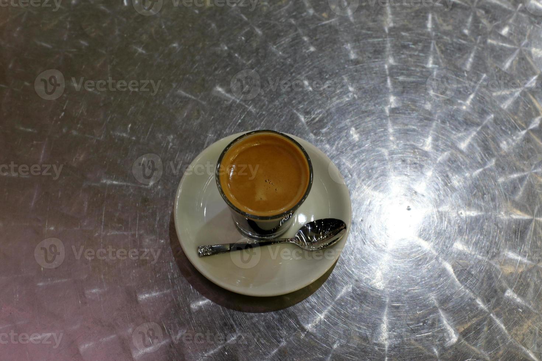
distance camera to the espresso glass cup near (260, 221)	35.6 centimetres
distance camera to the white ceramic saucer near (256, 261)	37.5 centimetres
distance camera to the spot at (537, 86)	44.7 centimetres
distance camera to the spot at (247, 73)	45.1 centimetres
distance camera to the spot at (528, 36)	45.9 centimetres
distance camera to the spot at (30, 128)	44.6 centimetres
